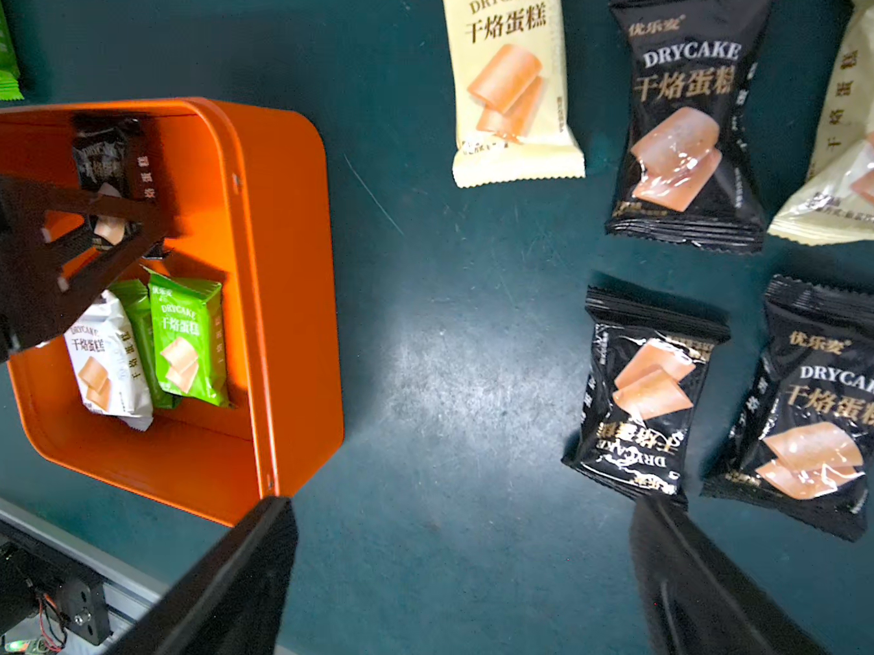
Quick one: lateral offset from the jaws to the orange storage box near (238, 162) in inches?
left: 3.5 in
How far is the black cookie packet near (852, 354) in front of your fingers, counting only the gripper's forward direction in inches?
~2.4 in
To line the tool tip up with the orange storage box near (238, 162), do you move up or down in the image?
up
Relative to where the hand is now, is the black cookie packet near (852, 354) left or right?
right
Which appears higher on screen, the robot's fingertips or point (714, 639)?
the robot's fingertips
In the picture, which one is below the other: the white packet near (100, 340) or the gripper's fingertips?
the gripper's fingertips
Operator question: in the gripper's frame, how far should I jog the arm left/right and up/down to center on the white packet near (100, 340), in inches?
left: 8.3 in, then down: 2.2 in
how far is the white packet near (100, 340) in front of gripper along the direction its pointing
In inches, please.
~5.9 in
